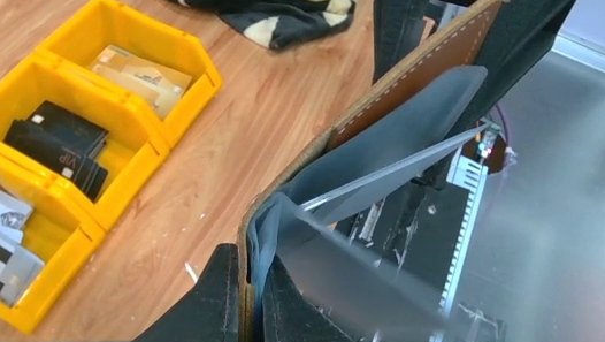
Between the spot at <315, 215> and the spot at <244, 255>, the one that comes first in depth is the spot at <244, 255>.
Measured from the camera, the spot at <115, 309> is 47.2cm away.
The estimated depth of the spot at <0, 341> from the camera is 43.2cm.
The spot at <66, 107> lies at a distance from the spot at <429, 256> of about 45.2cm.
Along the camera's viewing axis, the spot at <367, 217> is 59.2cm out.
